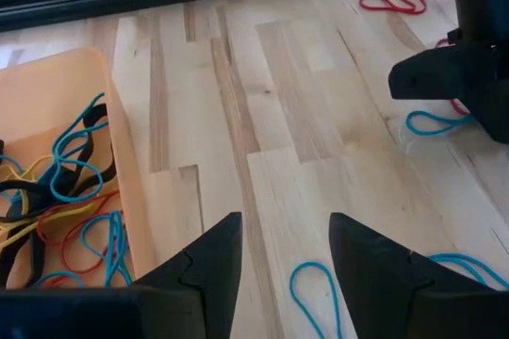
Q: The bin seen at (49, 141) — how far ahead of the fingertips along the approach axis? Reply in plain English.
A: Around 18.9 centimetres forward.
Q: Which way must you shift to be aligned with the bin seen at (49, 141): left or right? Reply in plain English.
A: The answer is left.
